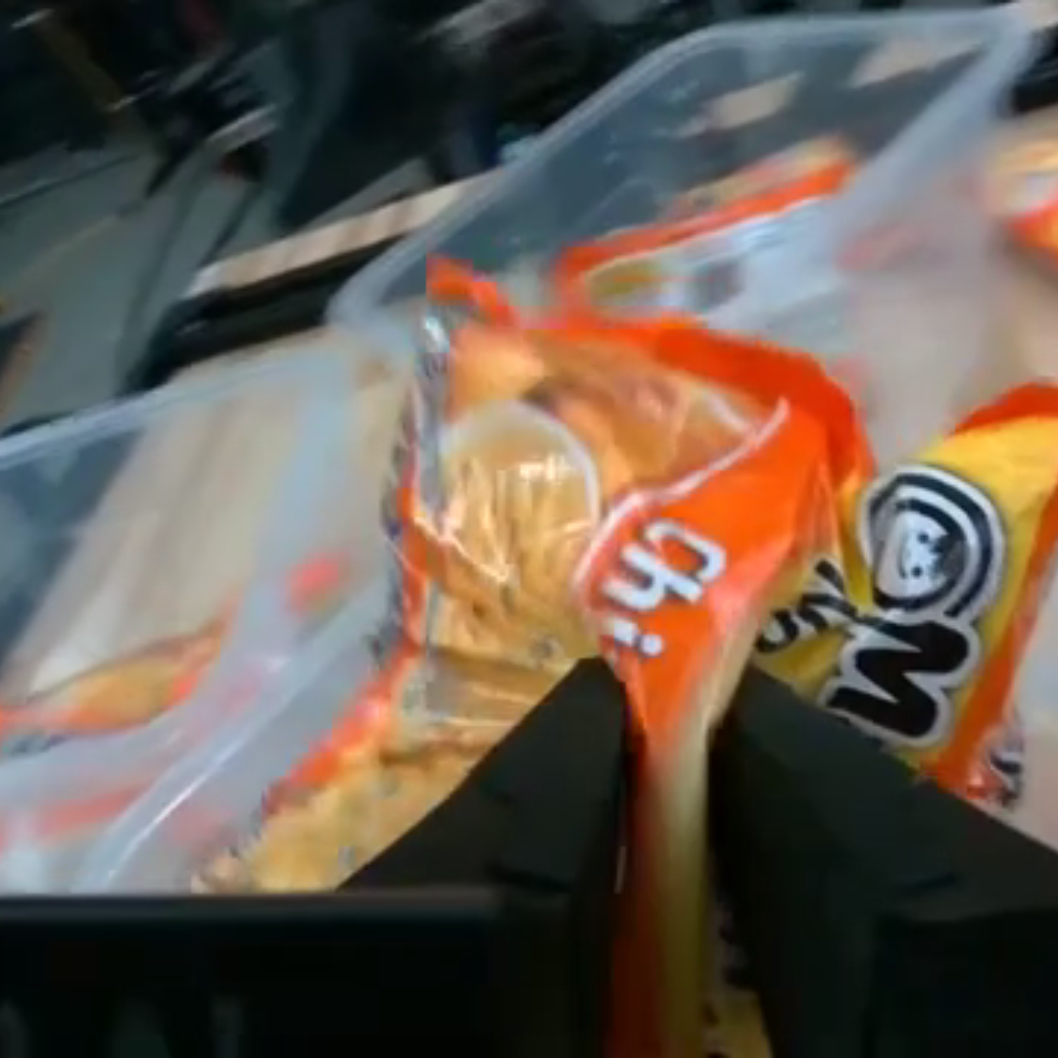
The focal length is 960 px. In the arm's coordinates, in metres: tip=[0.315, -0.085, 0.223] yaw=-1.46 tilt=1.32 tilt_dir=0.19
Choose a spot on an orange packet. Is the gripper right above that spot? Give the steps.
Orange packet: at (612, 504)
Going straight down, the gripper lands at: (664, 704)
Error right in the image ≈ 0.000 m
Error up in the image ≈ 0.009 m
Image right, in the arm's axes = (cos(yaw), sin(yaw)) = (cos(-1.46), sin(-1.46)) = (0.111, -0.994)
Image up, in the arm's axes = (-sin(yaw), cos(yaw)) = (0.994, 0.111)
Move = error right * image right + error up * image up = 0.000 * (0.111, -0.994) + 0.009 * (0.994, 0.111) = (0.009, 0.001) m
New position = tip + move = (0.315, -0.085) + (0.009, 0.001) = (0.324, -0.084) m
Distance to move = sqrt(0.009^2 + 0.001^2) = 0.009 m
Lined up (within 0.02 m)? 0.009 < 0.02, so yes
